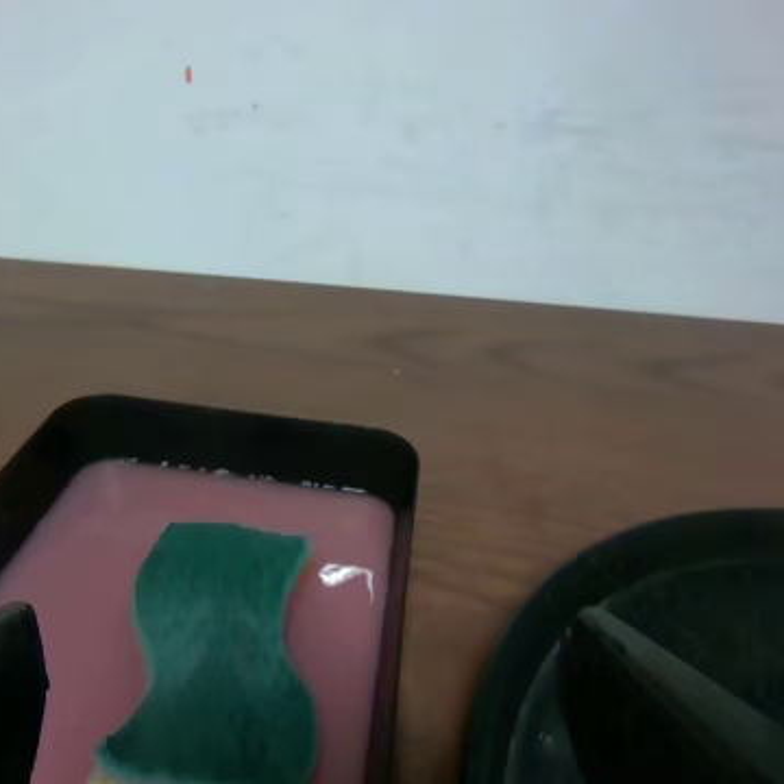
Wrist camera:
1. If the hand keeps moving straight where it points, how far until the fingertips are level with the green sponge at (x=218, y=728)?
86 millimetres
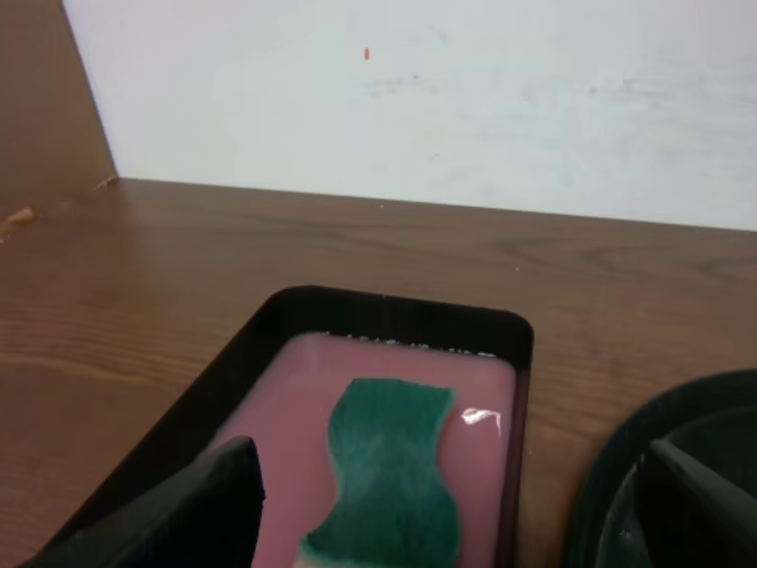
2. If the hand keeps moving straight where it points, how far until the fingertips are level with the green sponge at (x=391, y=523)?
88 millimetres
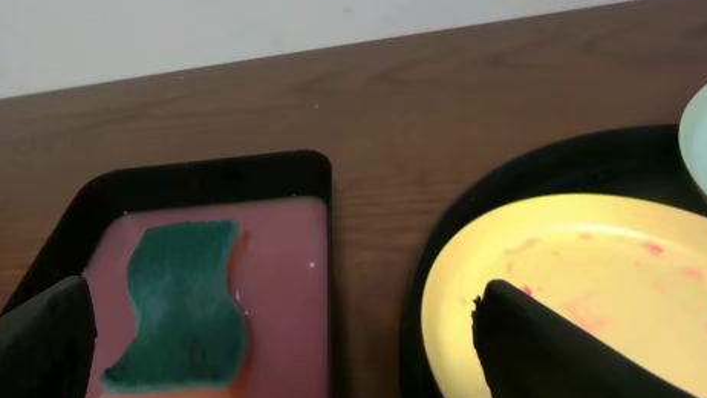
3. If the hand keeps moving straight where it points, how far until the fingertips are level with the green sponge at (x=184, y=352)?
101 millimetres
